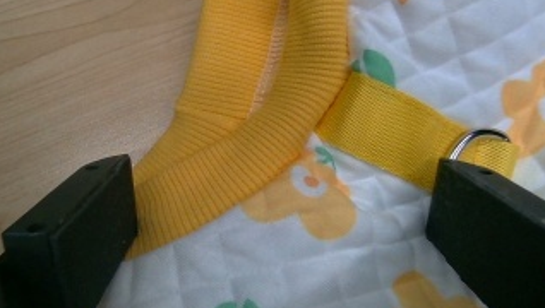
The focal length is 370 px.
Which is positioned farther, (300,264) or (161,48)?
(161,48)

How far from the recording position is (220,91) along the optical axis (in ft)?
0.40

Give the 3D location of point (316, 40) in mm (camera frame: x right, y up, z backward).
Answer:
(13, 35, -115)

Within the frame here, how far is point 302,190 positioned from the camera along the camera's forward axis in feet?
0.33

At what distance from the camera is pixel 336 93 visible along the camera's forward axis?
4.58 inches

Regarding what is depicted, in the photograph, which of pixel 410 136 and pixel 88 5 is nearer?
pixel 410 136

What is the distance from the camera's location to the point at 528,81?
113 millimetres

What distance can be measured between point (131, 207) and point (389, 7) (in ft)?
0.30

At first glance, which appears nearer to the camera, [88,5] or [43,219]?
[43,219]

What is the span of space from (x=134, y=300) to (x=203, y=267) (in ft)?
0.06

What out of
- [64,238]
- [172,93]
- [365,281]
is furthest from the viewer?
[172,93]

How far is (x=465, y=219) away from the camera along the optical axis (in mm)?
81

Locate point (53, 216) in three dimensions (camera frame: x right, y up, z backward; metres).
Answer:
(-0.039, -0.011, -0.063)

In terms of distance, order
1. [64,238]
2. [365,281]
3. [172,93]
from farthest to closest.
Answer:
[172,93] → [365,281] → [64,238]

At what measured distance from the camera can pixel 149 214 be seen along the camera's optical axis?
0.308 ft

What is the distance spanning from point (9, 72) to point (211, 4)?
0.07 meters

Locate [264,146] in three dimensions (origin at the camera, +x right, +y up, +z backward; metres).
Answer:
(-0.002, 0.002, -0.098)

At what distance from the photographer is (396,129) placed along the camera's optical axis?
0.11 metres

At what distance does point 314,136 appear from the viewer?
10.9cm

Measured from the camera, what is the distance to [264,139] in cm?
9.9

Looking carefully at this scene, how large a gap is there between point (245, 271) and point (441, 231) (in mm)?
51

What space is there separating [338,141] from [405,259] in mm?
38

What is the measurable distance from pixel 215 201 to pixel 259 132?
0.071 ft
